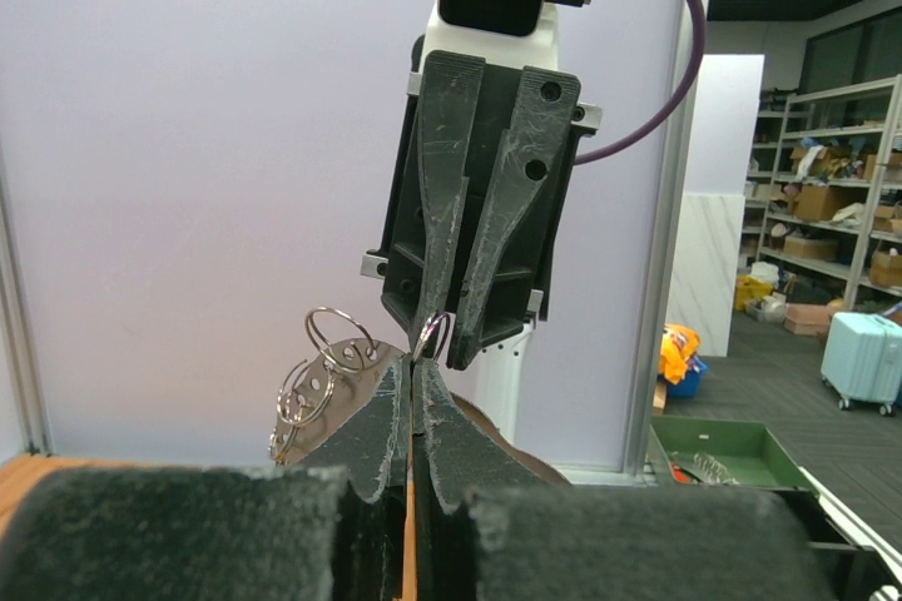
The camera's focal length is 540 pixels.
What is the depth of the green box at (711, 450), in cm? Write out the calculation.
Real size ≈ 20.8 cm
Endpoints: (648, 448), (787, 454)
Size in the image = √((787 − 648)² + (454 − 448)²) = 139 px
Depth = focal length × real size / size in the image = 540 × 20.8 / 139 = 80.8 cm
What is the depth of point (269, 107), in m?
0.782
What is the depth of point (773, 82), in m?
5.466
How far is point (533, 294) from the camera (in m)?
0.225
